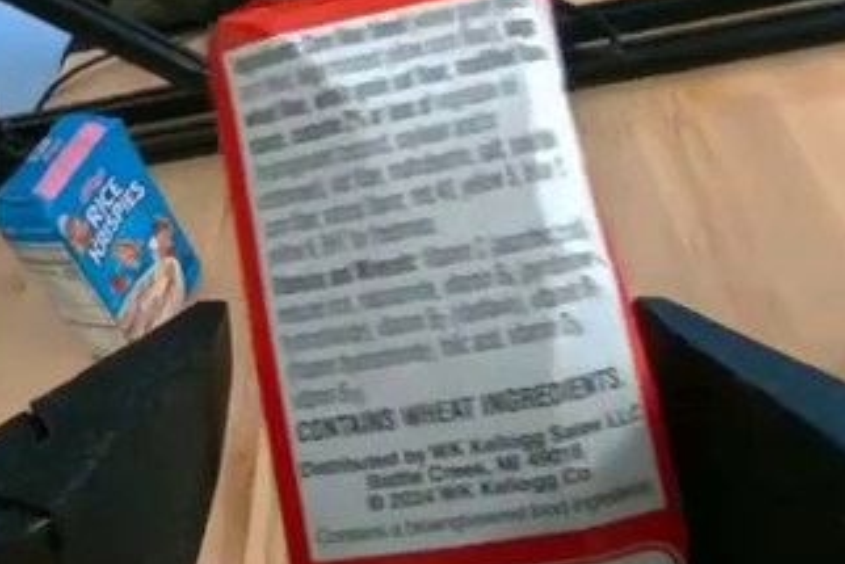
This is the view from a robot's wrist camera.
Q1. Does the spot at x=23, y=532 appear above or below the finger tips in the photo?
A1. below

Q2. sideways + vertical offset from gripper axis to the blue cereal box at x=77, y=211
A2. left 15.3 centimeters, then down 10.4 centimeters

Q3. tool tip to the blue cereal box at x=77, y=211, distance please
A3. 35.1 centimeters

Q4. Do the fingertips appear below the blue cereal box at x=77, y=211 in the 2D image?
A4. yes

